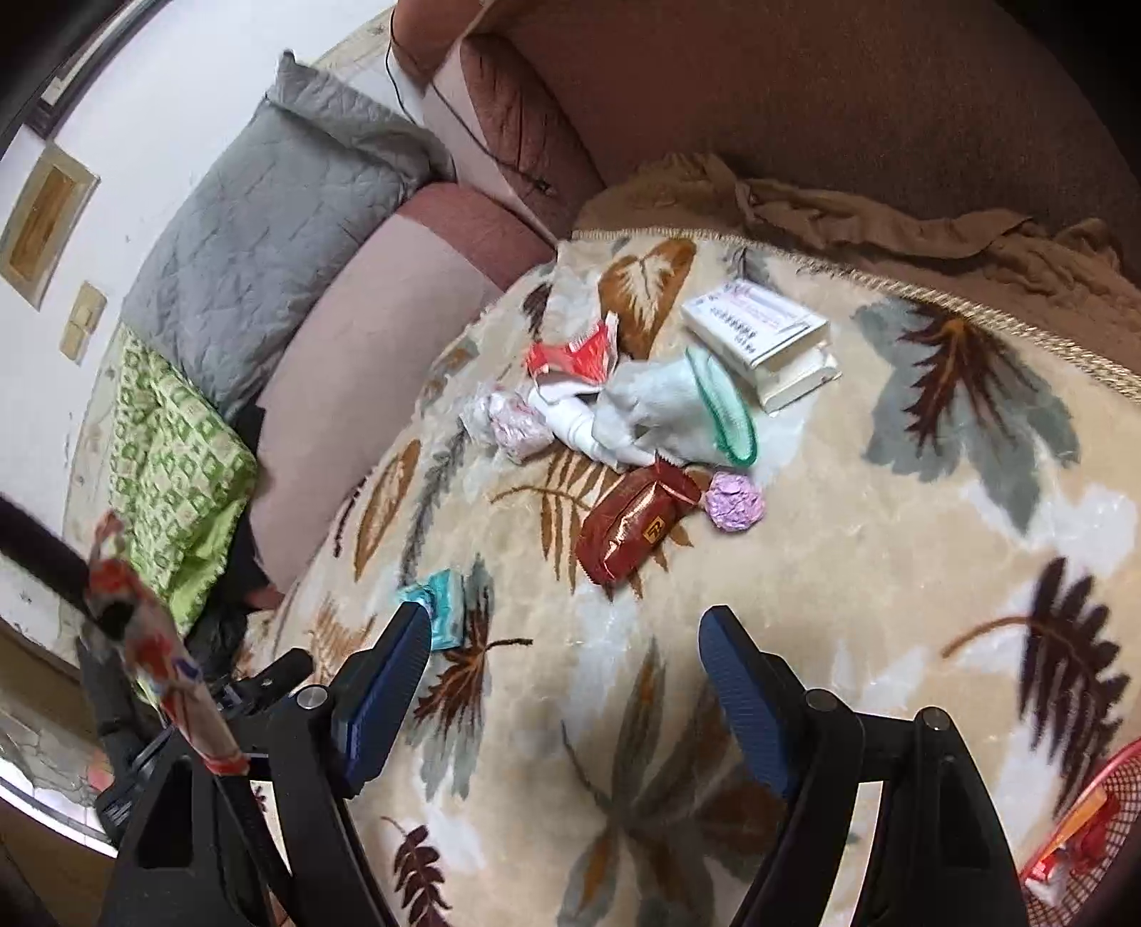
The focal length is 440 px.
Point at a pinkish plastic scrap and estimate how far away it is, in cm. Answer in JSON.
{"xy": [510, 428], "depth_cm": 30.3}
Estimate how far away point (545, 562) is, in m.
0.272
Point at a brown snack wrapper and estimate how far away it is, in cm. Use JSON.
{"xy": [632, 525], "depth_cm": 21.3}
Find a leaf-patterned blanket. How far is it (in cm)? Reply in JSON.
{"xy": [821, 571], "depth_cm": 16.0}
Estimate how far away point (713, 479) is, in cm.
20.4
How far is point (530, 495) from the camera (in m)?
0.308
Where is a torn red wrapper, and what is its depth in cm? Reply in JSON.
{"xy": [575, 357], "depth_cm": 32.5}
